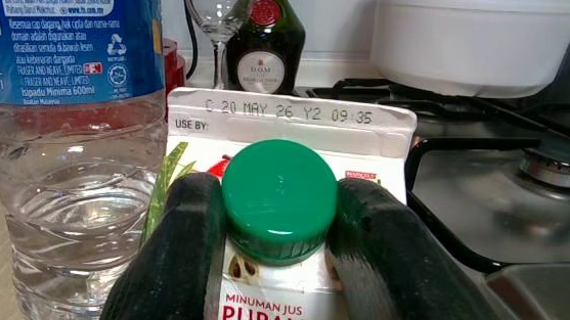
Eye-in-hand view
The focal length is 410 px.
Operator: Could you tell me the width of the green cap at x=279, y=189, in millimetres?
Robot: 26 mm
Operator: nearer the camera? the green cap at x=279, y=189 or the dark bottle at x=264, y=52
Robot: The green cap
